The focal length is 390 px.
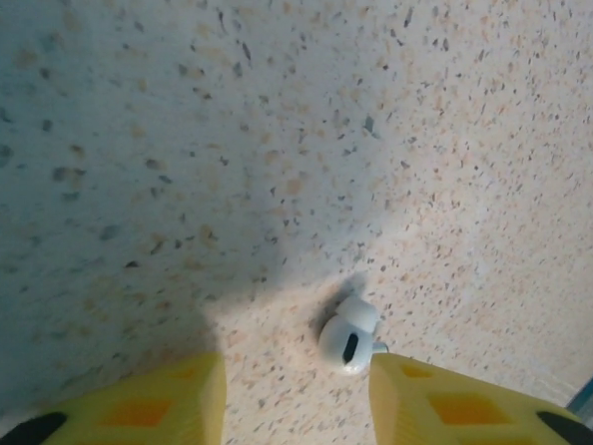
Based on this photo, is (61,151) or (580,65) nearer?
(61,151)

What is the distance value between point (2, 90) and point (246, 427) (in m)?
0.10

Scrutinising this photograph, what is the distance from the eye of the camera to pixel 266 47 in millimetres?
79

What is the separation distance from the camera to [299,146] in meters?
0.09

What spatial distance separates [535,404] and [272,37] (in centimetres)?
8.3

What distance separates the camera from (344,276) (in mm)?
115

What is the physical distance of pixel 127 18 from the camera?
0.208 ft

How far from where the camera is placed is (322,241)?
0.11m

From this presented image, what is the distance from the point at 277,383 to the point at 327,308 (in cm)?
2.6

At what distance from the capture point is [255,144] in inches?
3.33

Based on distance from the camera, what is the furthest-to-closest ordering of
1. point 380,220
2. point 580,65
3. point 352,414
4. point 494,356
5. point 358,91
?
1. point 494,356
2. point 580,65
3. point 352,414
4. point 380,220
5. point 358,91

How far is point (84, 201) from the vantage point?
68 mm

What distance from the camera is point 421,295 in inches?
5.72

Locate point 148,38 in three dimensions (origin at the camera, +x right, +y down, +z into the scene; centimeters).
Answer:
(-2.5, -3.1, 6.6)

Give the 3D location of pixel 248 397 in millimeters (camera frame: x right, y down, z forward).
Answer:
(-13, 48, 107)

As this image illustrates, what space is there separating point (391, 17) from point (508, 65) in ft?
0.20

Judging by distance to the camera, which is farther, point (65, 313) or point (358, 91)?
point (358, 91)

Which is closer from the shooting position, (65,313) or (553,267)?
(65,313)

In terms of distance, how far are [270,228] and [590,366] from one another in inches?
16.46

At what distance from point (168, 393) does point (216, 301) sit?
0.03 meters

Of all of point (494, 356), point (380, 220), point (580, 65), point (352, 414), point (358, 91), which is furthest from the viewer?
point (494, 356)

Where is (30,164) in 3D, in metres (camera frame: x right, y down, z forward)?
(-0.042, -0.009, 0.061)

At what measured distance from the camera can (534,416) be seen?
61 millimetres
